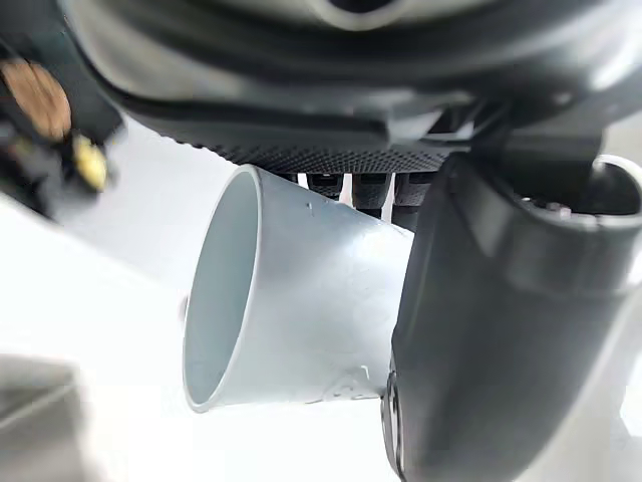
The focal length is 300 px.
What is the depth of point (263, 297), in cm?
7.2
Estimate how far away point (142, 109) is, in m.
0.06
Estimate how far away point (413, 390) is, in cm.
6.9
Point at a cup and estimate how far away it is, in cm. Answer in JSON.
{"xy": [291, 320], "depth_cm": 7.6}
